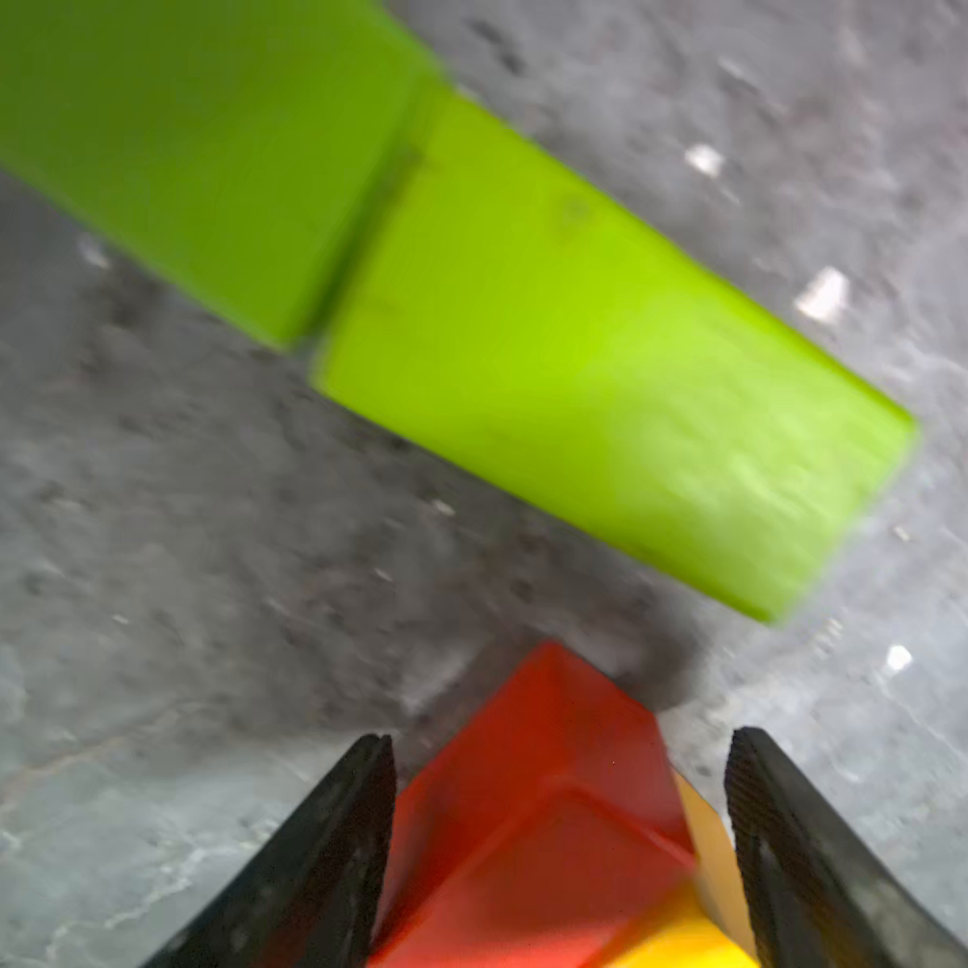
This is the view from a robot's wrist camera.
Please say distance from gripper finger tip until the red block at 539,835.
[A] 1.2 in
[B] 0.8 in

B

